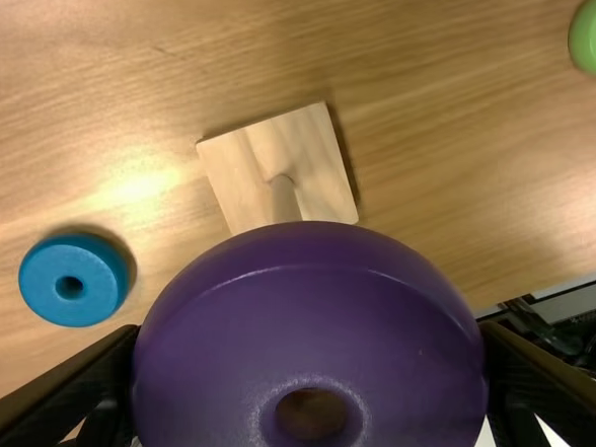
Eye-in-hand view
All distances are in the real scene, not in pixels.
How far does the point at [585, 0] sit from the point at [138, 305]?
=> 373 mm.
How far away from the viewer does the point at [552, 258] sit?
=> 320 mm.
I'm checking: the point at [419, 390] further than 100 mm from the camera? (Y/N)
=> N.
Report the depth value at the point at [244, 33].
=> 239 mm.
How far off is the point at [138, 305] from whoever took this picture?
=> 295 mm.
